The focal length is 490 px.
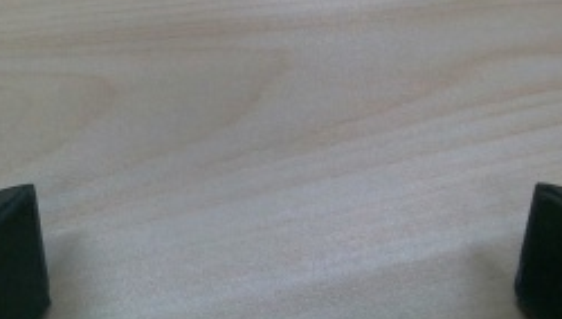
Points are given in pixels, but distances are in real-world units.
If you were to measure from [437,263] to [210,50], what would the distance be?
0.07 metres

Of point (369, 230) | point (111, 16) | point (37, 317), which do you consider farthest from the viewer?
point (111, 16)

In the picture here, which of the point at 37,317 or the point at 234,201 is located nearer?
the point at 37,317

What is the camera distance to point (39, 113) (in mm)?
112

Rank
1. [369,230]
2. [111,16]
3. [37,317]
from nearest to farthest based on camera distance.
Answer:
1. [37,317]
2. [369,230]
3. [111,16]

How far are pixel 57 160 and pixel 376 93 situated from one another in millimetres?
78

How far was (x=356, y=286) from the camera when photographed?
0.328 ft

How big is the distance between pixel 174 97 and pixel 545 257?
0.08 meters

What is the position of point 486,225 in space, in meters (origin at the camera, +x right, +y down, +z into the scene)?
(0.044, 0.014, 0.109)

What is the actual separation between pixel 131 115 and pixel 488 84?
0.291 feet

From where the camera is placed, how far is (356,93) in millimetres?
122

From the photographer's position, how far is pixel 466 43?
133 mm

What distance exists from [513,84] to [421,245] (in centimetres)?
5.2

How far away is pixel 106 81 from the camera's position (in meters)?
0.12

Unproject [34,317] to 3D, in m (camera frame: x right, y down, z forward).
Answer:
(-0.043, 0.028, 0.080)

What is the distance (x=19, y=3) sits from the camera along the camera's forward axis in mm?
127

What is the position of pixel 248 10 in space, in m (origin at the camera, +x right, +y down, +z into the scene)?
(-0.009, -0.040, 0.132)

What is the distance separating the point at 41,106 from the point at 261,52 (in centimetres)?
5.6

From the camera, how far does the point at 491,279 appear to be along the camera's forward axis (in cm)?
10.3

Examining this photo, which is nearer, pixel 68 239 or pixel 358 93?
pixel 68 239

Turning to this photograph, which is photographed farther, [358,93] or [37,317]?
[358,93]

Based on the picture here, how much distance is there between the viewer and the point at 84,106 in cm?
11.4

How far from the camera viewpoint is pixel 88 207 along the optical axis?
0.10m
